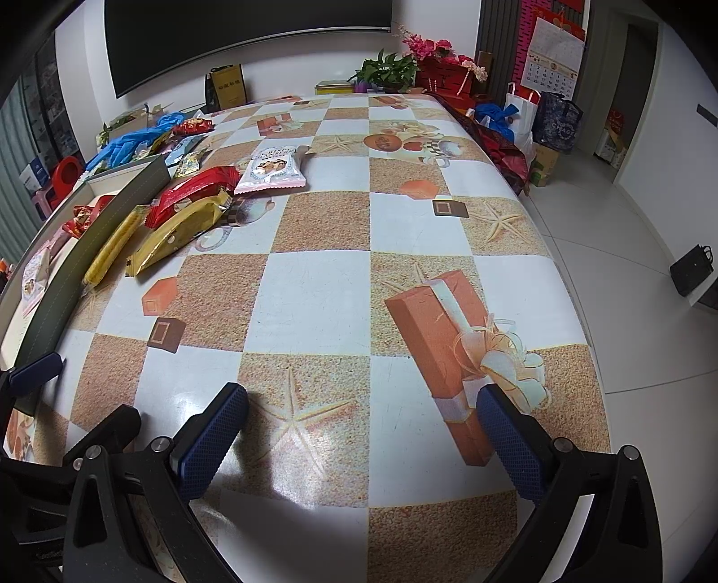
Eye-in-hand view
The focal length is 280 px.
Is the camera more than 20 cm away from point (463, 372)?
no
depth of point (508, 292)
14.2 cm
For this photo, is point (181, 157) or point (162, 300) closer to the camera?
point (162, 300)
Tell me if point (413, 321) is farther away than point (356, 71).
no
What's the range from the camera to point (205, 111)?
106.8 cm
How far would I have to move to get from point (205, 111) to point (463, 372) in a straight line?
172.9 cm
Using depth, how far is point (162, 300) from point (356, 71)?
157.5 cm
